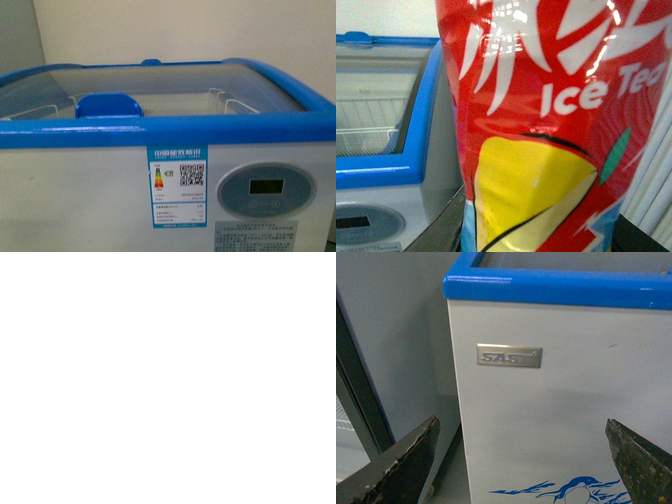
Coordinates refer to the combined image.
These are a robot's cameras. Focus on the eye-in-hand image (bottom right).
Along the approach vector, what's the offset from the TCP to the fridge at pixel <572, 420>?
A) 0.082 m
B) 0.052 m
C) 0.033 m
D) 0.131 m
Answer: D
On which side, left or right, of the fingers is the fridge at pixel <572, 420>?
A) left
B) right
Answer: B
